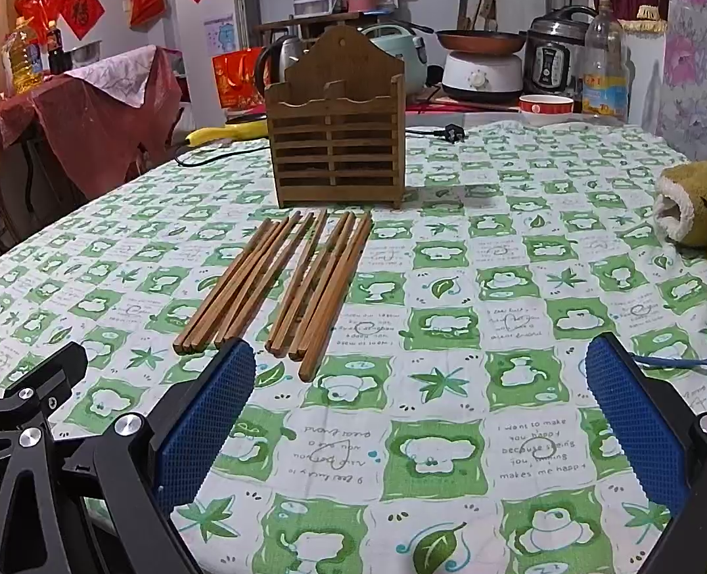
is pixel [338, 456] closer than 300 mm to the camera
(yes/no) yes
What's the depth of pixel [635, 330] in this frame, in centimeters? Its depth is about 20.9 cm.
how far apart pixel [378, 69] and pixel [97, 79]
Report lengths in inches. The distance is about 63.8 in.
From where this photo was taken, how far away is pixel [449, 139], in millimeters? Estimated at 636 mm.
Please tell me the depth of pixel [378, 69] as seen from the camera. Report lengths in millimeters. I'd estimate 401 mm.
